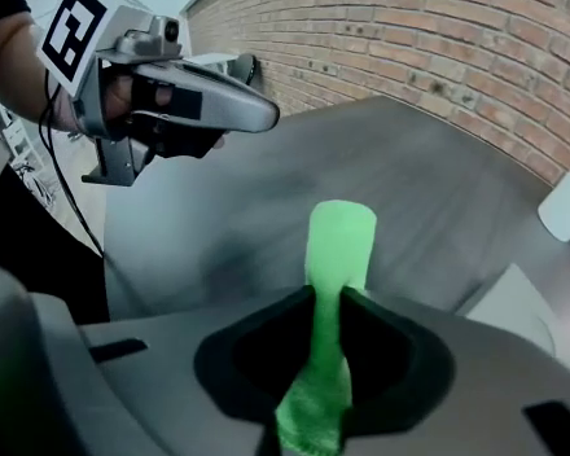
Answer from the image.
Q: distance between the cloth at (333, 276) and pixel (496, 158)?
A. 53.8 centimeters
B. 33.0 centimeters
A

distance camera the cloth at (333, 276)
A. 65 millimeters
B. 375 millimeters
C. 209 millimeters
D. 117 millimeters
D

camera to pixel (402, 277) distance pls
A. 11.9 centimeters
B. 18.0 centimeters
B

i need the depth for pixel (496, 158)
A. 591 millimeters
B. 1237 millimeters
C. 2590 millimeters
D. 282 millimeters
D

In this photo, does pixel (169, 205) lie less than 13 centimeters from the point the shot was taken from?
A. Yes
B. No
B

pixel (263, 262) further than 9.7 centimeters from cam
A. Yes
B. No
A

